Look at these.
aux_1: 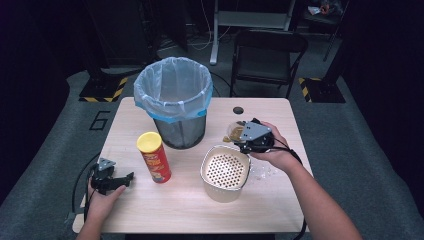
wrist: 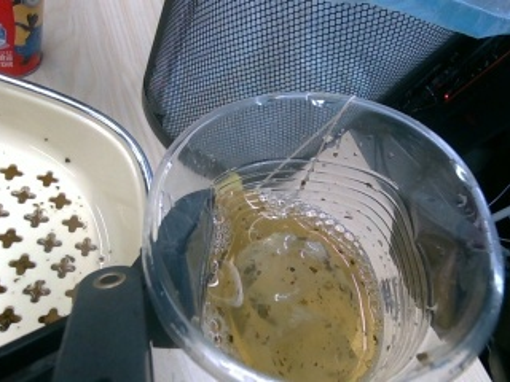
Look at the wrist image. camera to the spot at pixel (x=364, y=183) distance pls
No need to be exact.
It's 0.14 m away.
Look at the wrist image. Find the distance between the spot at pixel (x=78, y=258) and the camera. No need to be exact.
That's 0.14 m.
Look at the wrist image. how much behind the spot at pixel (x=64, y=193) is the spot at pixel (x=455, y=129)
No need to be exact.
Close to 1.53 m.
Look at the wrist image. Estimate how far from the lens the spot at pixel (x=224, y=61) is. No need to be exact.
Approximately 0.24 m.
